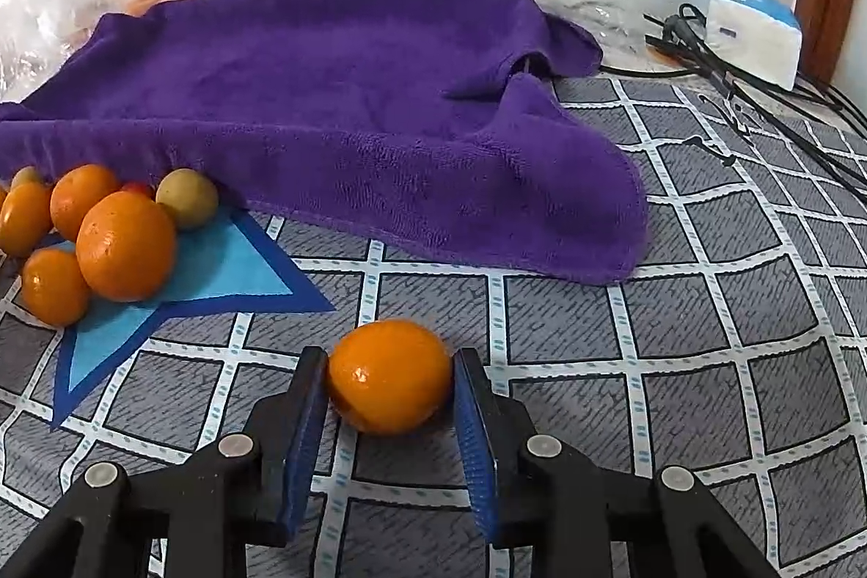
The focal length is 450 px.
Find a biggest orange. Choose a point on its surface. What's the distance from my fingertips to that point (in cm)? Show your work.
Where the fingertips would meet: at (393, 370), depth ≈ 12.9 cm
Biggest orange: at (390, 367), depth ≈ 10.5 cm
Forward = object depth - fingertip depth = 10.5 - 12.9 = -2.4 cm
Right of the fingertips ≈ -0.1 cm
Down from the fingertips ≈ -0.8 cm
Distance = √(forward² + right² + down²) = √((-2.4)² + (-0.1)² + (-0.8)²) = 2.5 cm
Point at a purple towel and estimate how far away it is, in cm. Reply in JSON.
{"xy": [386, 111], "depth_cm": 22.1}
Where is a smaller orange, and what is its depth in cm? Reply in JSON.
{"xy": [56, 294], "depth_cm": 14.1}
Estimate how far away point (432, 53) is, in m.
0.267
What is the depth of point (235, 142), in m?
0.167
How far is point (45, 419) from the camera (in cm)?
11.8
